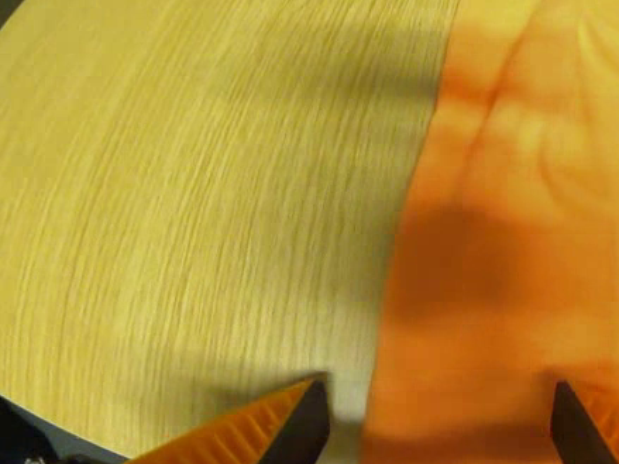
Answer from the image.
Prompt: Report the depth difference of pixel (271, 62) with respect to pixel (169, 330). In centimeters, please. Roughly is fine.
Response: 3 centimetres

Prompt: whats closer to the camera pixel (61, 200) or pixel (543, 287)
Response: Pixel (543, 287)

Prompt: Is pixel (378, 131) nearer the camera than pixel (588, 370) is? Reply YES or NO.
Response: NO

